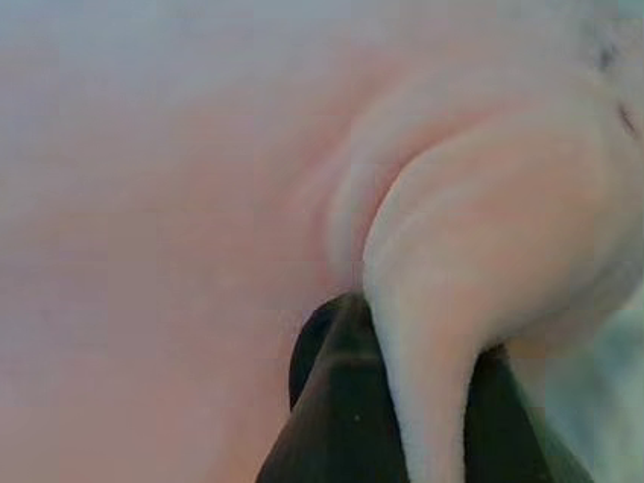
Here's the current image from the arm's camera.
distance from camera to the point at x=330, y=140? 4.5 in
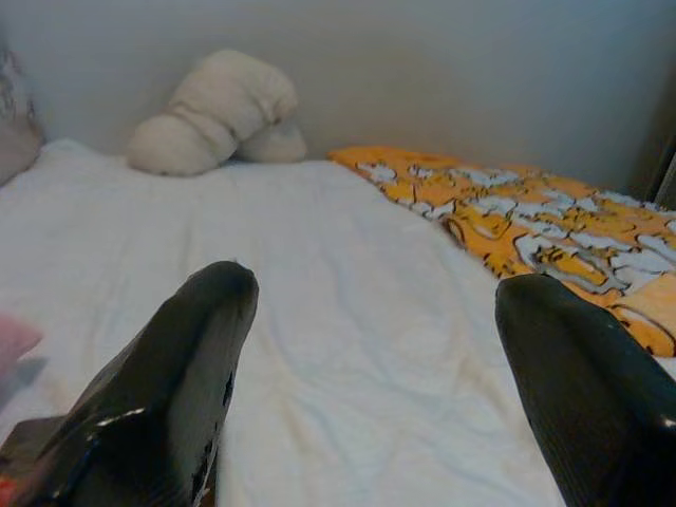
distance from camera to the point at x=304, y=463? 12.5 in
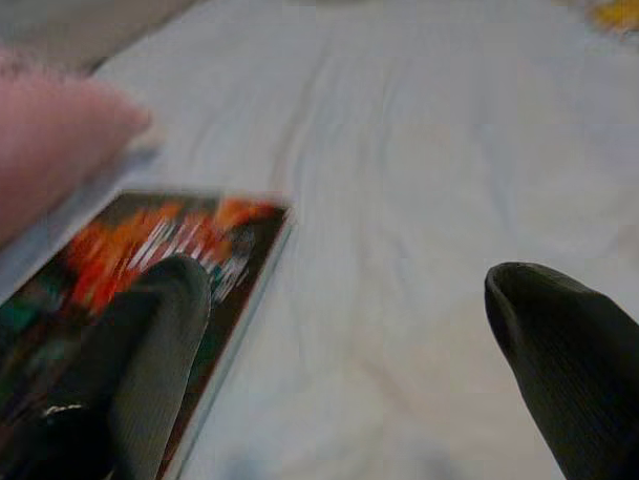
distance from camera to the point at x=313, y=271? 11.2 in
